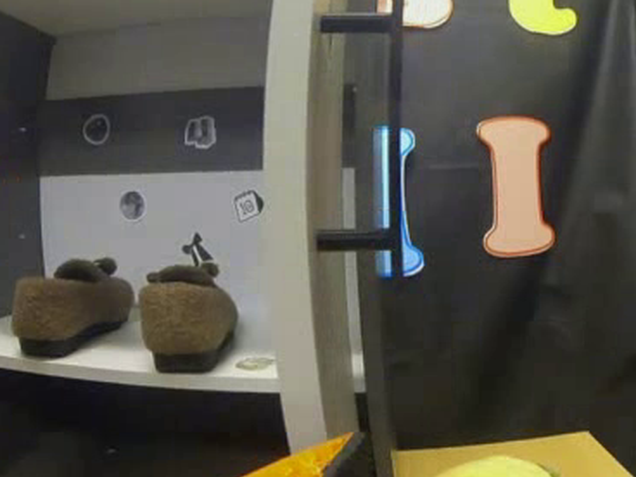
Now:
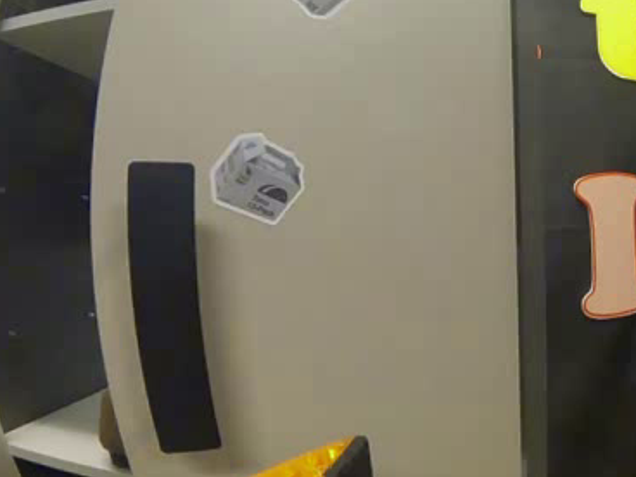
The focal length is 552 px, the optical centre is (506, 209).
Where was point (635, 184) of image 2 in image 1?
[538, 128]
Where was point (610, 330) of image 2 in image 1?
[513, 270]
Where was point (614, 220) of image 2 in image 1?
[516, 162]
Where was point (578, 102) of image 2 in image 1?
[483, 53]
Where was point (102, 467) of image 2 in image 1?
[13, 356]
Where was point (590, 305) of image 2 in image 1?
[491, 243]
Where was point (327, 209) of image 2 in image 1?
moved
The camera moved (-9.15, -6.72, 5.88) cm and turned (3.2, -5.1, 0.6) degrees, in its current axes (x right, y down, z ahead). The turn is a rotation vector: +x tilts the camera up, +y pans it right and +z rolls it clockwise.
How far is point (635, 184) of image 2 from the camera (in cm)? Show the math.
In image 1: (538, 128)
Lens distortion: too large to triangulate
Depth by eye ≈ 109.5 cm
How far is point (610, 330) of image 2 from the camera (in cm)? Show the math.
In image 1: (513, 270)
Lens distortion: too large to triangulate
Depth by eye ≈ 106.1 cm
